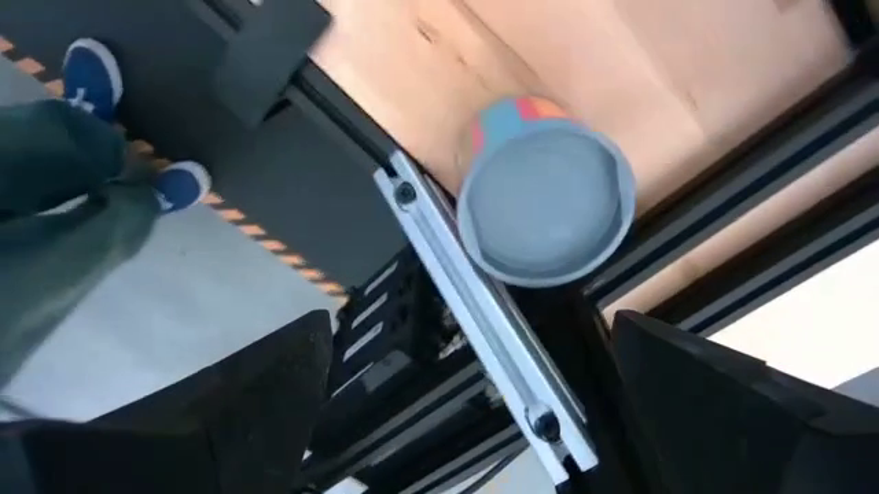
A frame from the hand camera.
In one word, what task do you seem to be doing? Grasping
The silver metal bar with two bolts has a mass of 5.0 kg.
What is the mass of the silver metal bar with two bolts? 5.0 kg
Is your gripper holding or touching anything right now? No, your gripper's jaws are open with nothing held between them.
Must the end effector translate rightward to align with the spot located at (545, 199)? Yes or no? yes
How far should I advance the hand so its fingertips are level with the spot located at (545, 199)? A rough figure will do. around 63 mm
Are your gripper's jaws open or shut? The jaws are open, with a wide gap between them.
